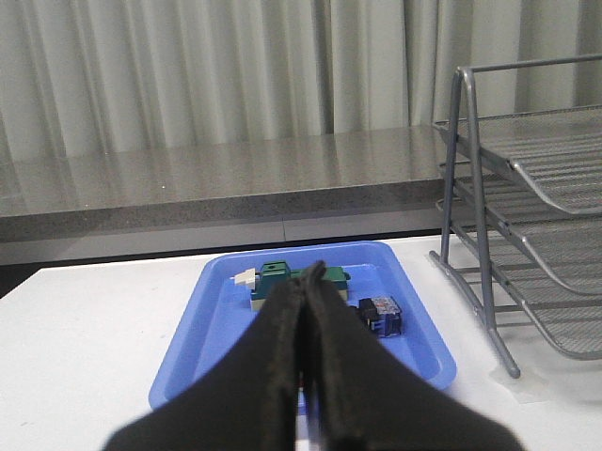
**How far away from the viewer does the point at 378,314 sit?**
0.478 meters

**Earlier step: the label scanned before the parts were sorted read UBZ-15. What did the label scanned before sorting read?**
UBZ-15

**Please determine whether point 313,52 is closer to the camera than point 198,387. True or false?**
false

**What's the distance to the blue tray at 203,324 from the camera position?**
0.529 meters

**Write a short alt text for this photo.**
A blurred dark gripper in the foreground points toward a blue tray with a few small parts on a white table, beside a grey wire rack.

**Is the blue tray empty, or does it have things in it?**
It has a few small objects in it.

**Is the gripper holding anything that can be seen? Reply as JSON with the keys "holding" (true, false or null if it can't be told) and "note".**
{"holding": null, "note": "The gripper is dark and blurred, and no held object can be made out."}

